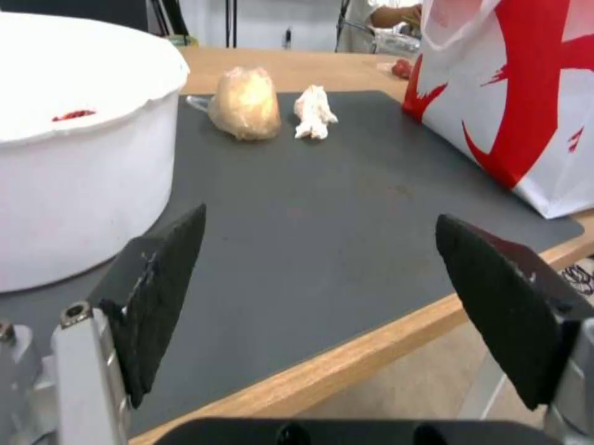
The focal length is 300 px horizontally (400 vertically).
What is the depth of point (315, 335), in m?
0.211
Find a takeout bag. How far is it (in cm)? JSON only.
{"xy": [526, 93], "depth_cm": 33.9}
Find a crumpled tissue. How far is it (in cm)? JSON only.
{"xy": [315, 112], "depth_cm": 42.7}
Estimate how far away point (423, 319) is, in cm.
23.5
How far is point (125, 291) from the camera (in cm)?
7.9
